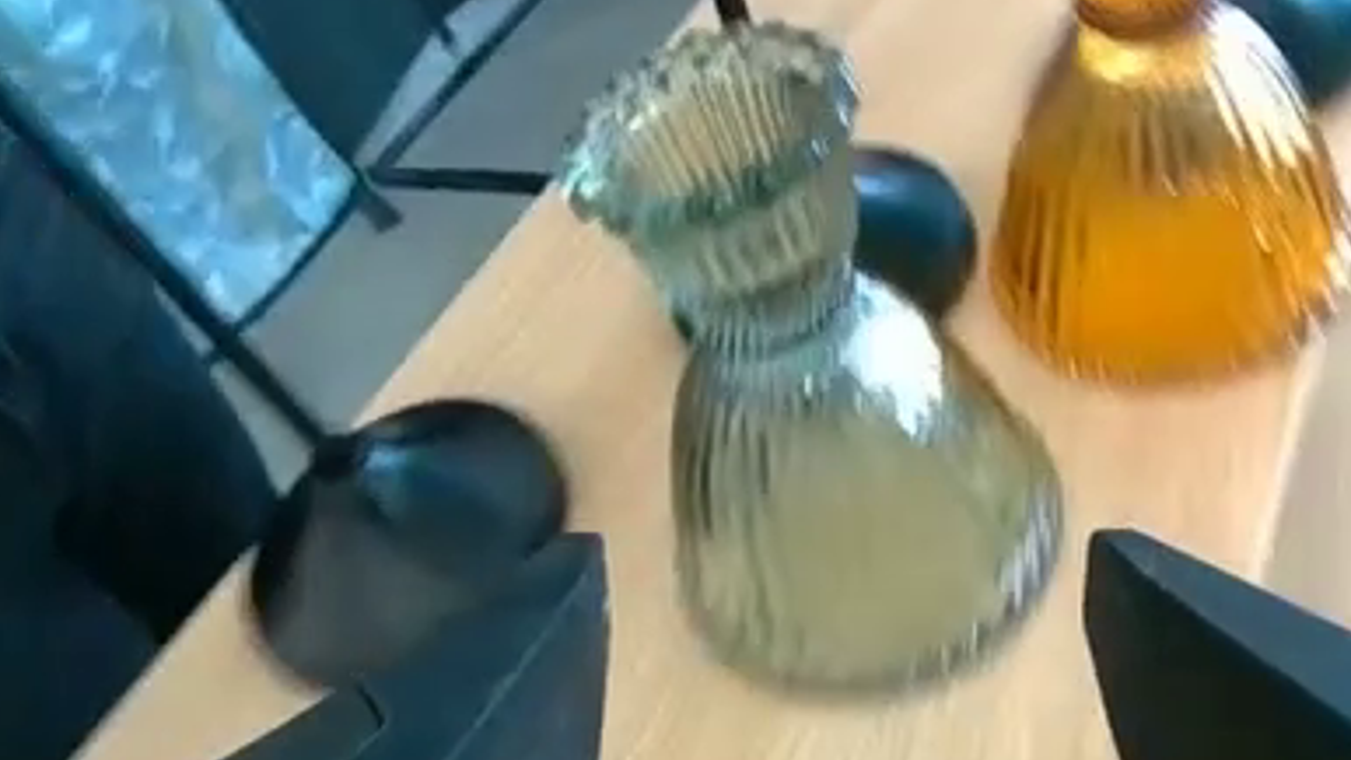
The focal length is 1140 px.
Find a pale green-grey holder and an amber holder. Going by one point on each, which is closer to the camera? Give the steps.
Pale green-grey holder: at (824, 408), depth ≈ 16.4 cm
Amber holder: at (1163, 110), depth ≈ 18.6 cm
Comparison: 16.4 < 18.6
Answer: pale green-grey holder
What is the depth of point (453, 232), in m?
2.217
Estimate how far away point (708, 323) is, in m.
0.154
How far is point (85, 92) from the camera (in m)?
1.950
